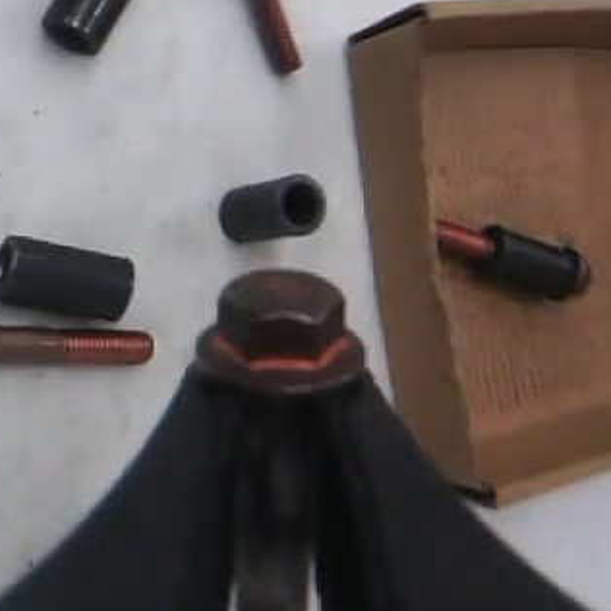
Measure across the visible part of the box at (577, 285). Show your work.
Actual size ≈ 15.0 cm
Edge pixels: (533, 1), (606, 467)
Size in the image = √((606 − 533)² + (467 − 1)²) = 472 px
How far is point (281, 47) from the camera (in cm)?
29.4
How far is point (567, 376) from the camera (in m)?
0.350
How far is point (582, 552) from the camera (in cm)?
34.7
